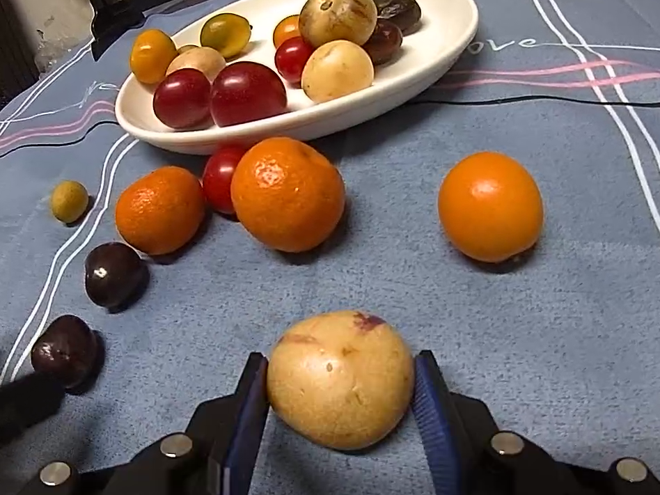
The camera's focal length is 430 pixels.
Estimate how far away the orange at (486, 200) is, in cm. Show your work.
True size ≈ 3.7 cm
Edges: (466, 158), (514, 256)
Size in pixels = sqrt((514 - 466)^2 + (256 - 158)^2) = 109 px
Distance = focal length * true size / size in pixels = 430 * 3.7 / 109 = 14.6 cm
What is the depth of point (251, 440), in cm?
9.2
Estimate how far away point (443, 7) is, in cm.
26.4
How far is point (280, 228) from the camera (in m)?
0.15
